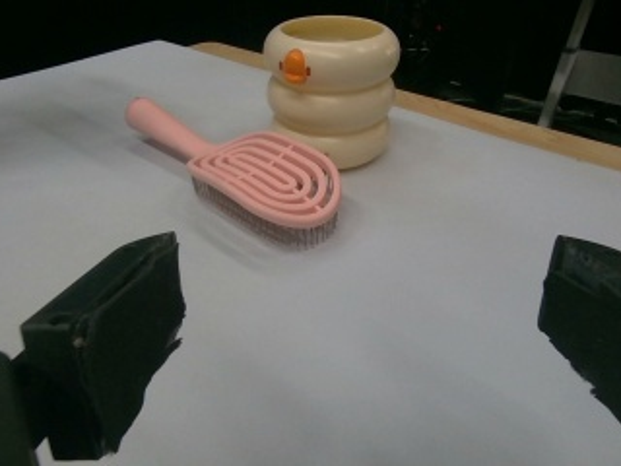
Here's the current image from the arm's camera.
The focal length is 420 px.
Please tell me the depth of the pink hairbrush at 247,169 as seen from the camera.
28.8 centimeters.
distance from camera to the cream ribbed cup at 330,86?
29.4 centimeters.
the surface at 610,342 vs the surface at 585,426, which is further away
The surface at 585,426.
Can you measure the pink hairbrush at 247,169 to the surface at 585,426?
23.2 centimeters.
